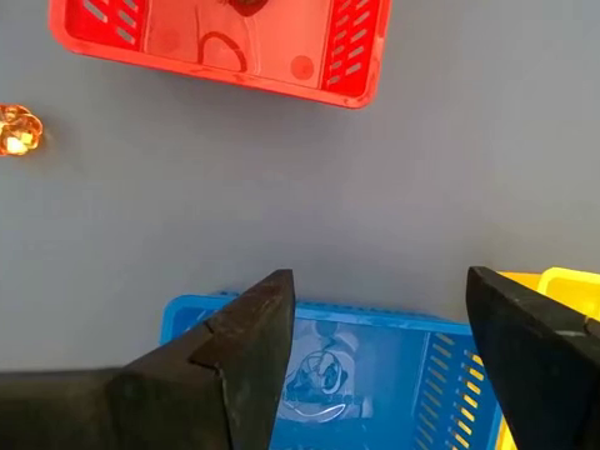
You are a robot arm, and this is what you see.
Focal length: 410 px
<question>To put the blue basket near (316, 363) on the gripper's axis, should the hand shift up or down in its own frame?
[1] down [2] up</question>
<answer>1</answer>
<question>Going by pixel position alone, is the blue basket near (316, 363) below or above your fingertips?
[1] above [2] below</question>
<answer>2</answer>
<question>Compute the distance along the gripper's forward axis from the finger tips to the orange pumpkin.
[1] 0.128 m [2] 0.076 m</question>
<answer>2</answer>
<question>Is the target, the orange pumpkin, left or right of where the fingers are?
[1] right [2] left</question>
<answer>2</answer>
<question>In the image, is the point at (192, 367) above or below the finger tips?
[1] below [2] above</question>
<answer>1</answer>
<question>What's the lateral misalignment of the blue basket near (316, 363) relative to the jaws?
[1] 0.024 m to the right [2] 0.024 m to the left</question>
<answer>2</answer>
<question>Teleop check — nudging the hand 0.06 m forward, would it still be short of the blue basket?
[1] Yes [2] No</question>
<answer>1</answer>
